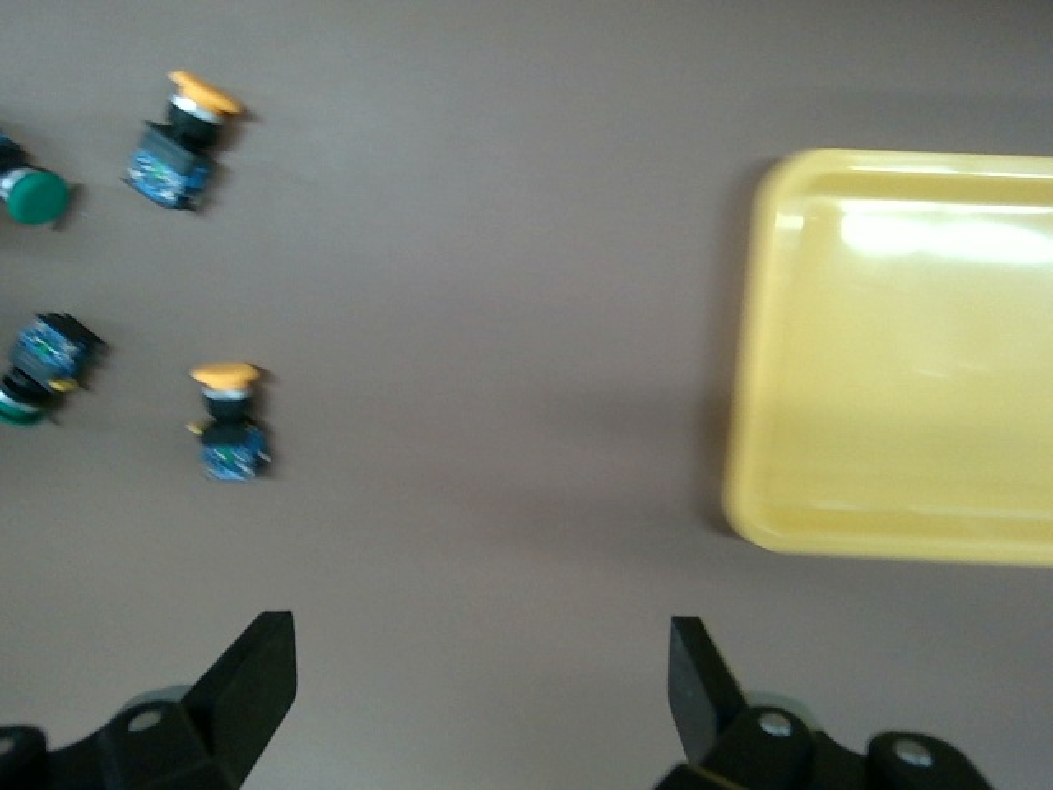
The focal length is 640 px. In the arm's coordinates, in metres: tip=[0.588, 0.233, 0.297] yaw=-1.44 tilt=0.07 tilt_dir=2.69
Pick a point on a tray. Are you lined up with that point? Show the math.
Tray: pixel (905, 354)
Spot straight below the gripper: (528, 408)
Error right in the image ~ 0.261 m
Error up in the image ~ 0.036 m
Image right, in the arm's axes = (cos(yaw), sin(yaw)) = (cos(-1.44), sin(-1.44)) = (0.130, -0.991)
Image up, in the arm's axes = (-sin(yaw), cos(yaw)) = (0.991, 0.130)
Move = error right * image right + error up * image up = 0.261 * (0.130, -0.991) + 0.036 * (0.991, 0.130) = (0.070, -0.254) m
Goal = tip + move = (0.588, 0.233) + (0.070, -0.254) = (0.658, -0.021) m
Length of the move = sqrt(0.070**2 + (-0.254)**2) = 0.263 m
Lined up (within 0.02 m)? 0.263 >= 0.02, so no
